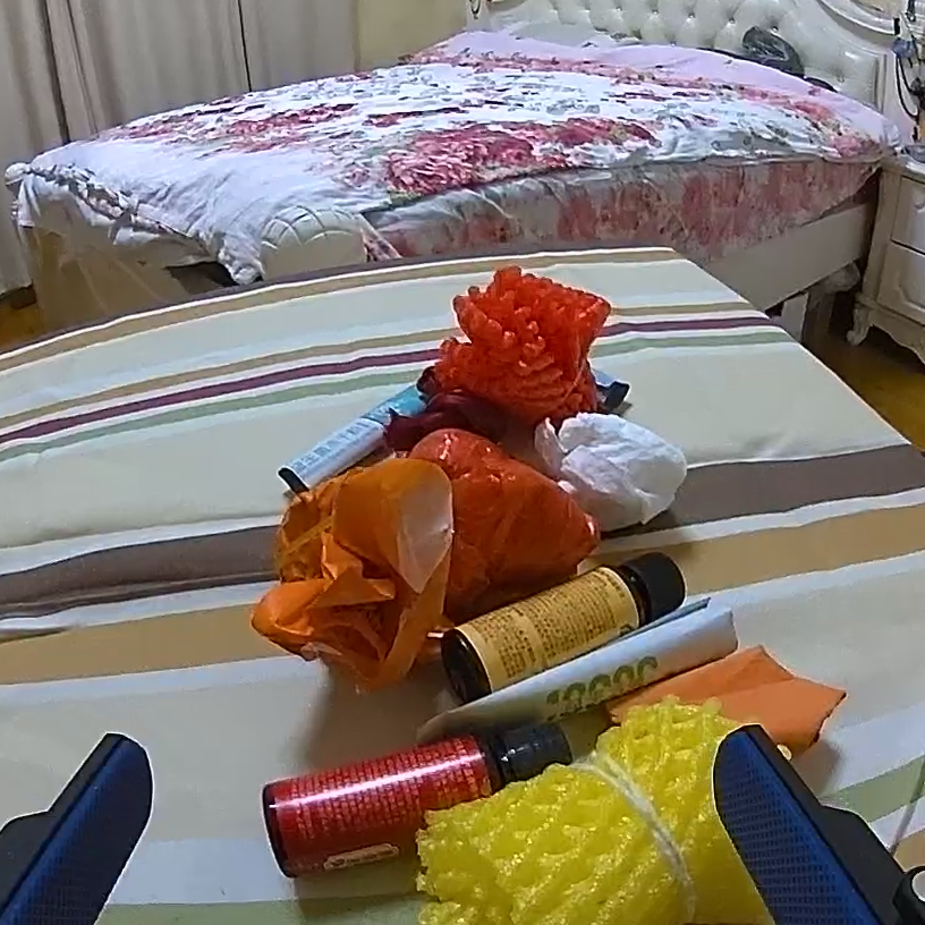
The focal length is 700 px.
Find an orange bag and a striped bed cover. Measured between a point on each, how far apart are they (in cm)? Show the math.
Orange bag: pixel (359, 546), depth ~ 16.9 cm
Striped bed cover: pixel (13, 561), depth ~ 24.4 cm
Offset across the image ~ 15.0 cm
Depth offset = 24.4 - 16.9 = 7.5 cm
Total distance = sqrt(offset across the image**2 + depth offset**2) = sqrt(15.0**2 + 7.5**2) = 16.8 cm
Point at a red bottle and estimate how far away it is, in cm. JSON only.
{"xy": [359, 813], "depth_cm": 14.4}
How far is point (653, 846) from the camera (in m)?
0.111
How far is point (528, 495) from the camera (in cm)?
18.1
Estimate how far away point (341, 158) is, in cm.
64.7
